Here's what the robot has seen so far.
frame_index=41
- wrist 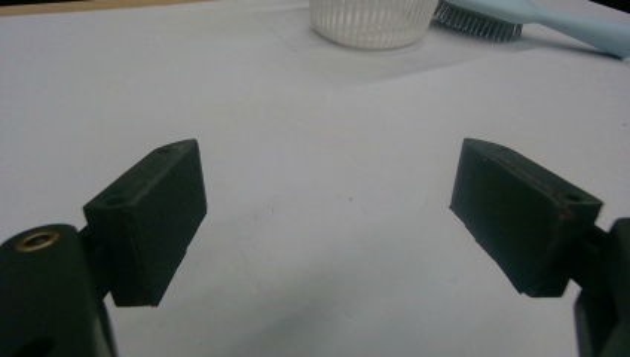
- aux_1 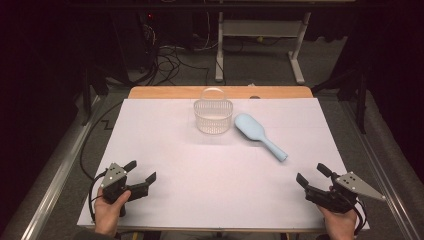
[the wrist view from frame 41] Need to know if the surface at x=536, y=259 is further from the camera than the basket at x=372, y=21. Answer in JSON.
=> {"value": false}
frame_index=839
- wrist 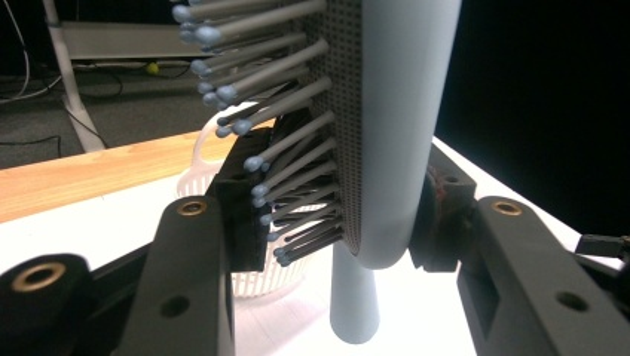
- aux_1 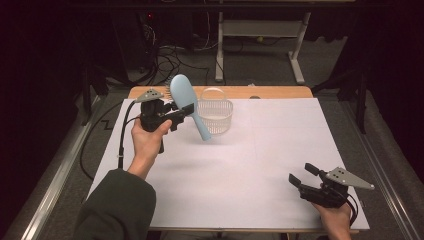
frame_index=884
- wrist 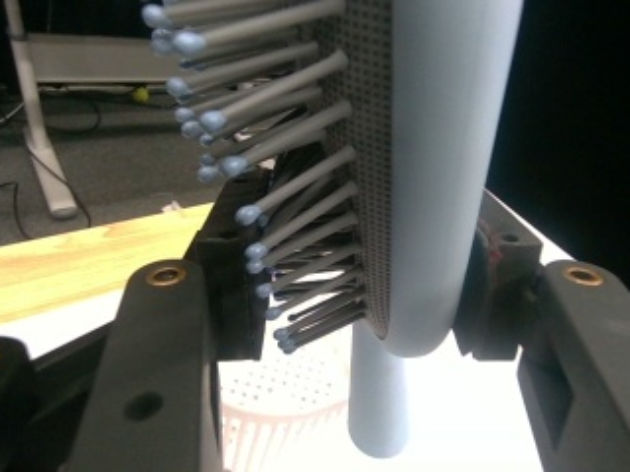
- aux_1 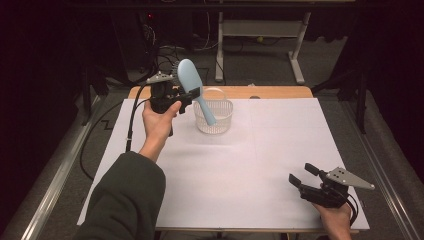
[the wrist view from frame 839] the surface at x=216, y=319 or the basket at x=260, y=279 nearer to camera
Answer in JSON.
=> {"value": "surface at x=216, y=319"}
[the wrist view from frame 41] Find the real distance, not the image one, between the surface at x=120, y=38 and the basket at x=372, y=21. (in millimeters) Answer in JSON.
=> {"value_mm": 223}
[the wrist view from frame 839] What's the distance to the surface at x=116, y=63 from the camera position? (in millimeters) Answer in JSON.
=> {"value_mm": 1769}
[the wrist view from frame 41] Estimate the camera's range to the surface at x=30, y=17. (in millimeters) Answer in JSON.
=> {"value_mm": 294}
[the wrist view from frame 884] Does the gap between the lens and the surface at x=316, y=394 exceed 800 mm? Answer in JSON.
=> {"value": false}
